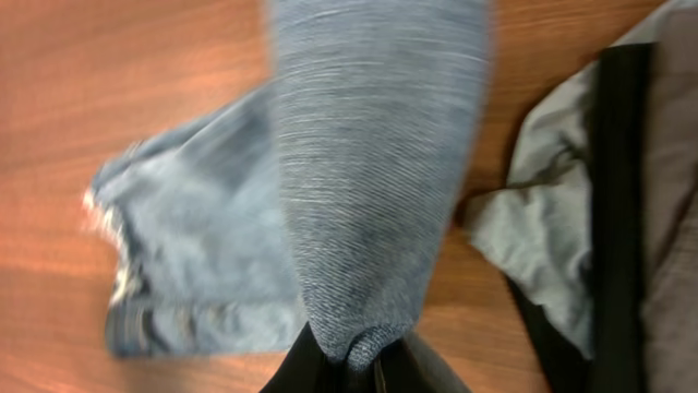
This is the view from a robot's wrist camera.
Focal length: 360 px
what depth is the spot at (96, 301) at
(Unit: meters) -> It's roughly 0.400 m from the lens.
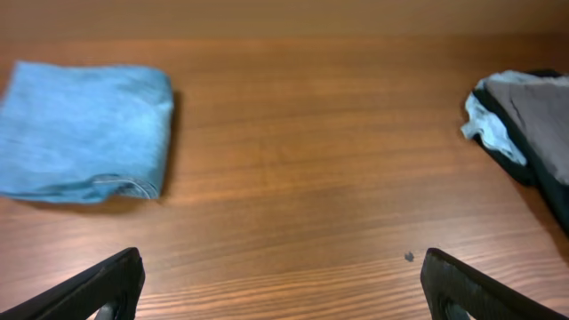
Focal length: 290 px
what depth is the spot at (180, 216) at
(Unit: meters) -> It's roughly 0.422 m from the lens.
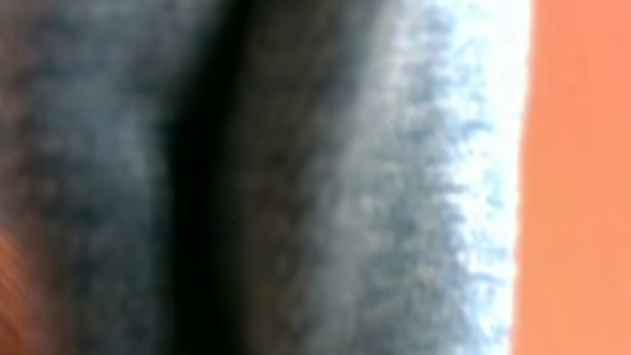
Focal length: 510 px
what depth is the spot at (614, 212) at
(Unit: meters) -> It's roughly 0.381 m from the lens.
